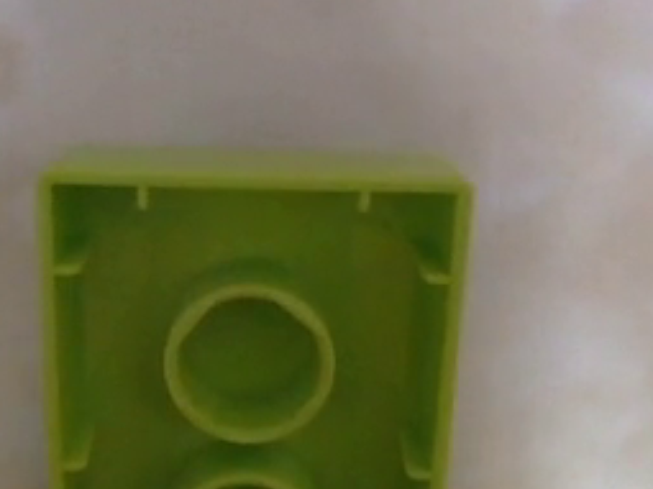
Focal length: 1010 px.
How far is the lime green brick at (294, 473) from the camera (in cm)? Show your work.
Physical span ≈ 3.2 cm
Edges: (52, 473), (444, 473)
Span in the image = 444 - 52 = 392 px
Depth = focal length · physical span / span in the image = 1010 · 3.2 / 392 = 8.2 cm
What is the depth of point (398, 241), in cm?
8.3
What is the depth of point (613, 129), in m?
0.093
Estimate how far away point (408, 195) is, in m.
0.081
